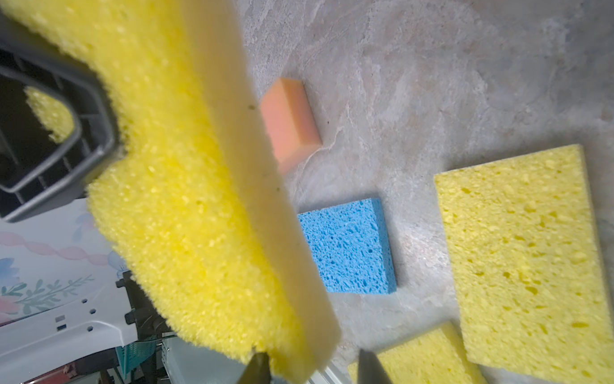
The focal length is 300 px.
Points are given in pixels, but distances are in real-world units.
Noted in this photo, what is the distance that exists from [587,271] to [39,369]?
49.5cm

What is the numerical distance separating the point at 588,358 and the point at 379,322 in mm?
149

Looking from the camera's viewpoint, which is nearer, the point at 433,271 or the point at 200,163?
the point at 200,163

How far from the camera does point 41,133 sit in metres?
0.10

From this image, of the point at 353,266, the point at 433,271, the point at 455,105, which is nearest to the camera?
the point at 455,105

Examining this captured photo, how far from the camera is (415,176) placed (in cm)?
23.1

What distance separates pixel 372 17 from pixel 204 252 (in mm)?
230

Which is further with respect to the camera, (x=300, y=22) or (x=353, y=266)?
(x=300, y=22)

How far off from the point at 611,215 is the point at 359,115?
17.5 centimetres

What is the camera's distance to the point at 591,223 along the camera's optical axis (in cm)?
14.5

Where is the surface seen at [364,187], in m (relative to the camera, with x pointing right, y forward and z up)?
(0.051, 0.269, 0.003)

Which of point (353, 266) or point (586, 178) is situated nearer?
point (586, 178)

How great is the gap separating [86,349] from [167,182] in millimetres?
391

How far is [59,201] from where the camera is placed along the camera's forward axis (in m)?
0.10

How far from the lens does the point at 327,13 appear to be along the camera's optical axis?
28.0cm

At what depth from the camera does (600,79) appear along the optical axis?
14.9cm

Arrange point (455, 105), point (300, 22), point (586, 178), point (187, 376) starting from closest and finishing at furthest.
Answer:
1. point (586, 178)
2. point (455, 105)
3. point (300, 22)
4. point (187, 376)

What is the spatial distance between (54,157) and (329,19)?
253 millimetres

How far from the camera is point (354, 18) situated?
0.26 metres

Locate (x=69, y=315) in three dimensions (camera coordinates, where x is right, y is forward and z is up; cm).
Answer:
(-26.7, 34.4, -13.1)

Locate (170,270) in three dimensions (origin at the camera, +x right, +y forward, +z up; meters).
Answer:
(-0.047, 0.104, -0.025)

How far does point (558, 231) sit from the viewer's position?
15.4cm

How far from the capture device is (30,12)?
0.250 ft
